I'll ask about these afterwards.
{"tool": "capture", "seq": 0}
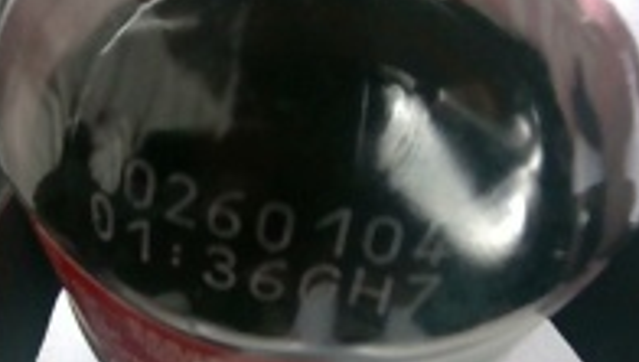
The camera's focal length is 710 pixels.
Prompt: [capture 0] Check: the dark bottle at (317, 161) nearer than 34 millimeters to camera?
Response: no

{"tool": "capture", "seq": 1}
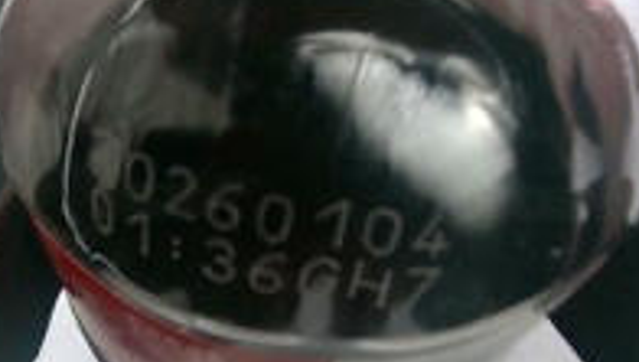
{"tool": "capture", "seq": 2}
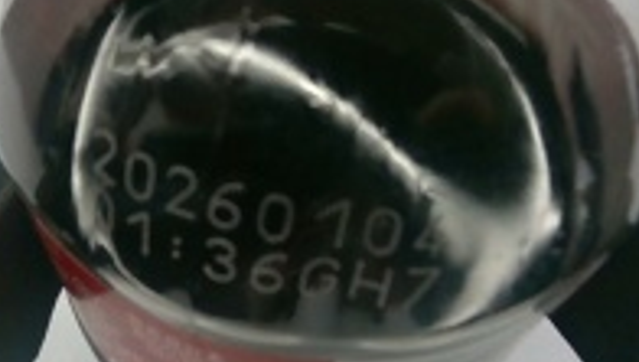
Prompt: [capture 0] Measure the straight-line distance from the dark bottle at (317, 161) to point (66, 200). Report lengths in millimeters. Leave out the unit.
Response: 24

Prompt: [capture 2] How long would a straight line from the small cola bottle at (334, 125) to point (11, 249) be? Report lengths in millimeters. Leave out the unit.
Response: 41

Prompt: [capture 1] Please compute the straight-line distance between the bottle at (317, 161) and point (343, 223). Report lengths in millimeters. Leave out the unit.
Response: 6

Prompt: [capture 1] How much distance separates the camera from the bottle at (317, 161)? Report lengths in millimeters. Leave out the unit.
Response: 56

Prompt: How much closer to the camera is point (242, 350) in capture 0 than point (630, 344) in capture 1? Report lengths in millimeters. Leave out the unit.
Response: 20

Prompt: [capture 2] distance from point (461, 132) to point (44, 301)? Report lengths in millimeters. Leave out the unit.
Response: 56

